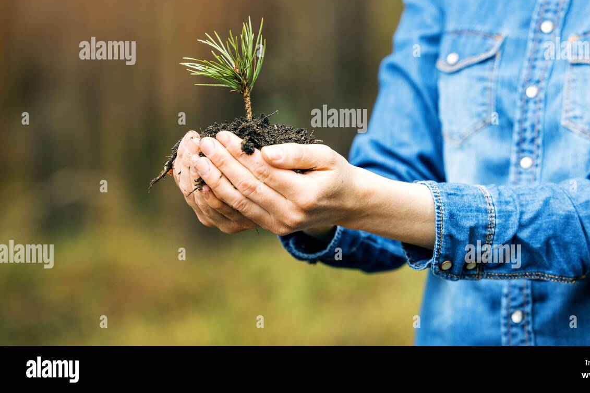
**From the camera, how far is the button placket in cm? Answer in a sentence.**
From where the picture was taken, the button placket is about 108.4 centimeters away.

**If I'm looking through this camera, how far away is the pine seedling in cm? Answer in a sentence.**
In camera coordinates, the pine seedling has a depth of 98.8 centimeters.

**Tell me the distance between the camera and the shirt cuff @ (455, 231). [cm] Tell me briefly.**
The shirt cuff @ (455, 231) sits 94.6 centimeters from the camera.

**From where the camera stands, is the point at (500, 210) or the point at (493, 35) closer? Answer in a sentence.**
Out of the point at (500, 210) and the point at (493, 35), closest to the camera is the point at (500, 210).

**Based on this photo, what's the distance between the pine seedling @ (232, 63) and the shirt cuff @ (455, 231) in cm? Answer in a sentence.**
The segment joining the pine seedling @ (232, 63) and the shirt cuff @ (455, 231) has a length of 27.3 centimeters.

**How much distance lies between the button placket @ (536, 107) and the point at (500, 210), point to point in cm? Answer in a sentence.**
The distance of the button placket @ (536, 107) from the point at (500, 210) is about 17.8 centimeters.

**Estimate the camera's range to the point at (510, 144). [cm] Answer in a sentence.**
In this image, the depth of the point at (510, 144) is roughly 109.8 centimeters.

